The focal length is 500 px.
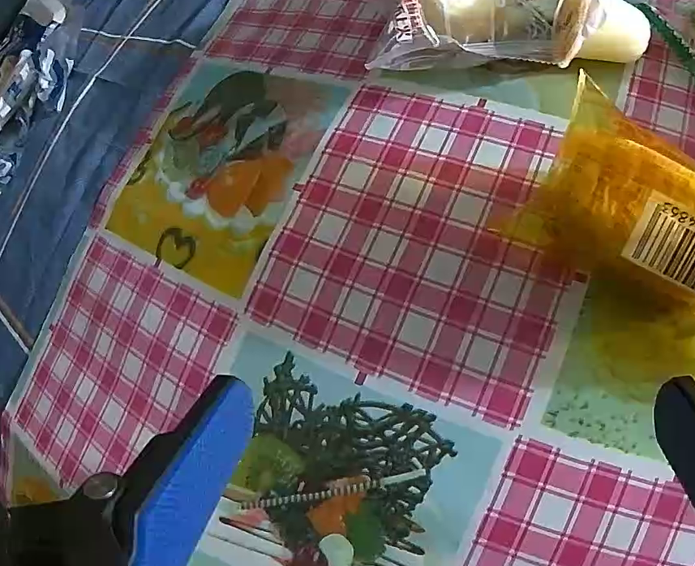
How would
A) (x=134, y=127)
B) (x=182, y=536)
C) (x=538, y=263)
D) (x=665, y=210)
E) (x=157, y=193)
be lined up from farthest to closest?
(x=134, y=127) > (x=157, y=193) > (x=538, y=263) > (x=665, y=210) > (x=182, y=536)

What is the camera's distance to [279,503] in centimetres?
18.3

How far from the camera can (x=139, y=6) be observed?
0.342 meters

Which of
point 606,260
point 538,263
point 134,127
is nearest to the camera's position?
point 606,260

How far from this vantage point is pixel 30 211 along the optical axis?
30.2 cm

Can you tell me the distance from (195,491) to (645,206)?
0.464 ft

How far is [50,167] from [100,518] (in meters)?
0.318

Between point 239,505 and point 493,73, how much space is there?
21.9cm

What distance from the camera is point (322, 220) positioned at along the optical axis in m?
0.213

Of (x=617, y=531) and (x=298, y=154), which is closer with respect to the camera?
(x=617, y=531)

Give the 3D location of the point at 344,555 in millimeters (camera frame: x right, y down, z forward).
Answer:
(-6, 102, 168)

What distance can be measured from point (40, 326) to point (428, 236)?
0.776 feet

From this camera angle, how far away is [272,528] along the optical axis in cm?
18.0

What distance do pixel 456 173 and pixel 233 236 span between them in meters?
0.105

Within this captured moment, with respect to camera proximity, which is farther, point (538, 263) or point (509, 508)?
point (538, 263)

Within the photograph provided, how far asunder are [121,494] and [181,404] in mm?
141

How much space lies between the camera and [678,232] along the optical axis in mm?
124

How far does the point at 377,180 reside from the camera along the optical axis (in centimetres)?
21.0

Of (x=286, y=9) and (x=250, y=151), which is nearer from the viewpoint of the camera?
(x=250, y=151)

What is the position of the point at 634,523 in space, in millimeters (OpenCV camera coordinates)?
(93, 86, 136)

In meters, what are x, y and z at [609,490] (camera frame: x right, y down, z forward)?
(0.086, 0.074, 0.144)

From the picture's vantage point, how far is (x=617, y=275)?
6.43 inches

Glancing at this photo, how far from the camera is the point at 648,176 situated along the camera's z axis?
130mm
